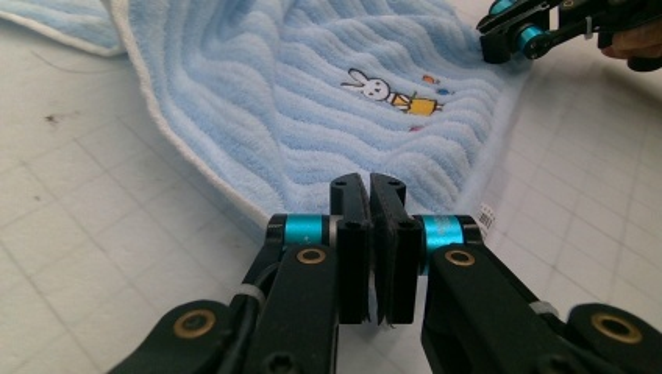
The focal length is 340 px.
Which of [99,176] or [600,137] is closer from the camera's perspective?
[99,176]

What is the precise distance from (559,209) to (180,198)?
17.9 cm

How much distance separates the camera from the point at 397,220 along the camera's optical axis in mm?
79

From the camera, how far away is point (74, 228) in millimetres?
121

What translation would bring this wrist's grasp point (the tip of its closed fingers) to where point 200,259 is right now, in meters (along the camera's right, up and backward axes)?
(-0.057, -0.019, -0.009)

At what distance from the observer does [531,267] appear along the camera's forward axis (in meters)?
0.146

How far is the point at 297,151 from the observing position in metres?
0.157

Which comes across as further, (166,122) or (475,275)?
(166,122)

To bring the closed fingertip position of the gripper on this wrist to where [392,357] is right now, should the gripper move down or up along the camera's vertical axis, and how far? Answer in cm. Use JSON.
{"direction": "down", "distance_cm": 5.0}

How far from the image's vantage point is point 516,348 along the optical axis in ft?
0.162

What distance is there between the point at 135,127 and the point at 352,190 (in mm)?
116

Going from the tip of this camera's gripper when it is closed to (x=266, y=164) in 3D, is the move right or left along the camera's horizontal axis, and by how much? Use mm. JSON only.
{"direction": "left", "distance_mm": 36}

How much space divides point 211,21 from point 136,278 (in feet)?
0.457

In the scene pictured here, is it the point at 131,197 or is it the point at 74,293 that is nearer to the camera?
the point at 74,293

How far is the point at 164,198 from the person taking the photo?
134 millimetres

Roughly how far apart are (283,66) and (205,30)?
0.045 metres

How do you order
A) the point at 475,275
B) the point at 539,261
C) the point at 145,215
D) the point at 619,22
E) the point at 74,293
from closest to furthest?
the point at 475,275 < the point at 74,293 < the point at 145,215 < the point at 539,261 < the point at 619,22

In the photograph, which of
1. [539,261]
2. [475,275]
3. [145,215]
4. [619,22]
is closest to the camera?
[475,275]

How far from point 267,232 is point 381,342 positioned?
0.062m

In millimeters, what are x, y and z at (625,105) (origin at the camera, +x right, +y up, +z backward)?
(216, 60, -247)

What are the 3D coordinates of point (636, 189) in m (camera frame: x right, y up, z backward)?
(0.173, -0.001, -0.191)

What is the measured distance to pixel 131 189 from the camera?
0.134m

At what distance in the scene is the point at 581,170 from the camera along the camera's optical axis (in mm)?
192

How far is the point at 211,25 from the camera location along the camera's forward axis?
0.601ft

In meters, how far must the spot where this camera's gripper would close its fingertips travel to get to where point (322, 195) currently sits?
0.026

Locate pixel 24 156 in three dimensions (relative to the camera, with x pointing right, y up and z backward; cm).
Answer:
(-12.3, 1.2, -13.5)

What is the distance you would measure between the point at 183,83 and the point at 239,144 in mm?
53
